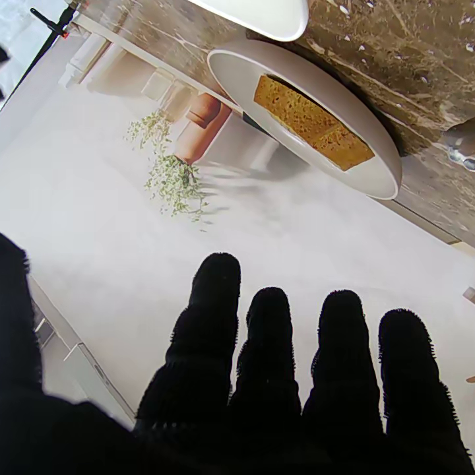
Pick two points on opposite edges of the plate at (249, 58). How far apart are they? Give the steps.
True size ≈ 20.1 cm
Opposite edges: (222, 47), (400, 179)
Apparent size = √((400 − 222)² + (179 − 47)²) = 222 px
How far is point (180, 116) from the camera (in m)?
0.839
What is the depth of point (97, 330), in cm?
81.8
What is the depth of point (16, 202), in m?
0.979
